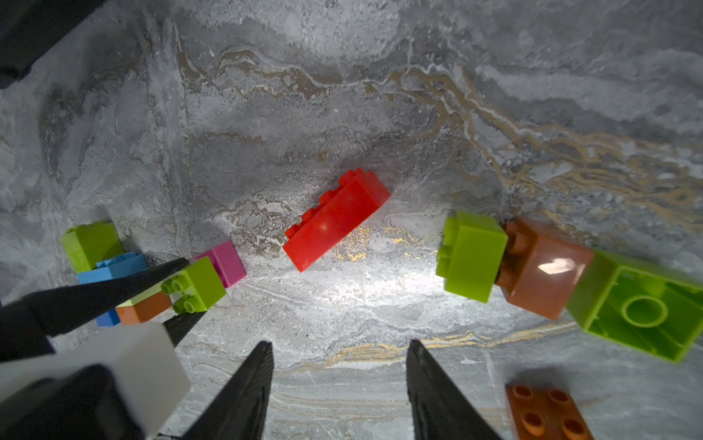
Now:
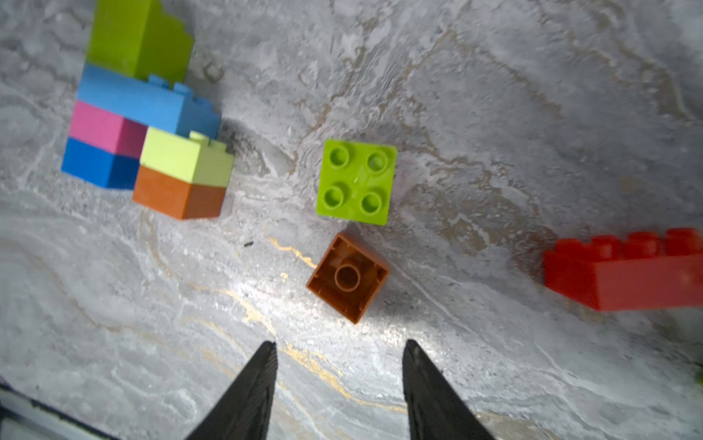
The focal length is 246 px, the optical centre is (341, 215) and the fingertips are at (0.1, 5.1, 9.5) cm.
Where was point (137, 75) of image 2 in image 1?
[92, 267]
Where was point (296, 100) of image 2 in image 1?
[160, 223]
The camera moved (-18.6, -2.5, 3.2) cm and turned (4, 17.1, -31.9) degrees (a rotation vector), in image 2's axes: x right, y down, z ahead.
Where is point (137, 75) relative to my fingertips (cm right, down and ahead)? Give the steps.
Match in image 1: (92, 267)
Lens distortion: small
Without the rotation = (92, 267) rotated by (-4, -17.1, 31.9) degrees = (-114, 76)
Disparity in x = -114 - 137 = -251 px
Pixels from centre = -114 - 341 = -455 px
Depth = (focal length * move right - pixels from centre * move ahead) / disparity = (246 * (-18.6) - (-455) * 3.2) / (-251) = (-4575.6 - (-1456)) / (-251) = -3119.6 / (-251) = 12.4 cm
Right of the camera: about -10.3 cm
Down from the camera: about -6.6 cm
Offset = (right, down, depth) - fingertips = (-10.3, -6.6, 12.4) - (0.1, 5.1, 9.5) = (-10.4, -11.7, 2.9) cm
Is that point where the fingertips would close? no
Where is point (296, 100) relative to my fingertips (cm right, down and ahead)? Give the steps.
Match in image 1: (160, 223)
Lens distortion: small
Without the rotation = (160, 223) rotated by (-4, -17.1, 31.9) degrees = (47, 93)
Disparity in x = 47 - 296 = -249 px
Pixels from centre = 47 - 341 = -294 px
Depth = (focal length * move right - pixels from centre * move ahead) / disparity = (246 * (-18.6) - (-294) * 3.2) / (-249) = (-4575.6 - (-940.8)) / (-249) = -3634.8 / (-249) = 14.6 cm
Right of the camera: about -2.7 cm
Down from the camera: about -6.4 cm
Offset = (right, down, depth) - fingertips = (-2.7, -6.4, 14.6) - (0.1, 5.1, 9.5) = (-2.8, -11.5, 5.1) cm
Is that point where the fingertips would close? no
